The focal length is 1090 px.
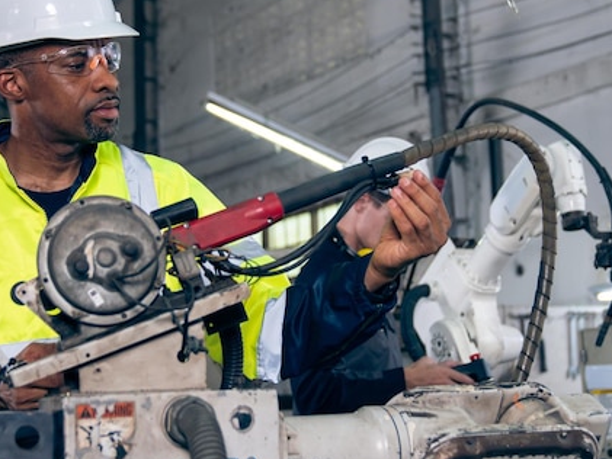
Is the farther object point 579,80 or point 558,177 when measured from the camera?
point 579,80

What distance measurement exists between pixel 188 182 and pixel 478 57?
3945 millimetres

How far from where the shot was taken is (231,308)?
131 centimetres

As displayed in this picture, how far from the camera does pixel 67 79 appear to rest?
1707 mm

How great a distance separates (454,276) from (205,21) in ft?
16.9

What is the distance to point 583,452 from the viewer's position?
1.29 metres

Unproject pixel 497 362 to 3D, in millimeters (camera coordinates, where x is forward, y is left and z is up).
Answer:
(3199, -557, -386)

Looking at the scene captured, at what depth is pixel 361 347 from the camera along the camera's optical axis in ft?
8.67

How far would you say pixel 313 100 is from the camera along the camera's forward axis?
670 cm

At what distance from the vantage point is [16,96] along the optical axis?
177 cm

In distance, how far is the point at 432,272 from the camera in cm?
331

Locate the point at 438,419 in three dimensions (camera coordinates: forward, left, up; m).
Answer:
(1.27, -0.15, -0.22)

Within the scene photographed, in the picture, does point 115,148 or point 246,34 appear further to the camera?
point 246,34

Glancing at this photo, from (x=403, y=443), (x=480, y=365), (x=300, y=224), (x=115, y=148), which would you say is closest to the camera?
(x=403, y=443)

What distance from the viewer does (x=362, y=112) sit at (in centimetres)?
626

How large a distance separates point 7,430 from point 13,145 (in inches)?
31.3

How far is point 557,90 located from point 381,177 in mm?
3730

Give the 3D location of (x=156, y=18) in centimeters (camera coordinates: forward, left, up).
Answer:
(867, 120, 169)

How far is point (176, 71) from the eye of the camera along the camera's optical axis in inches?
329

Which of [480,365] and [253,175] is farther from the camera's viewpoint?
[253,175]

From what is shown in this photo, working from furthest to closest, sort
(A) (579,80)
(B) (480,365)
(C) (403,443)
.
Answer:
(A) (579,80) → (B) (480,365) → (C) (403,443)

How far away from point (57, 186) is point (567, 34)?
3.64 metres

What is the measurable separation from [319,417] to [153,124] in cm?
751
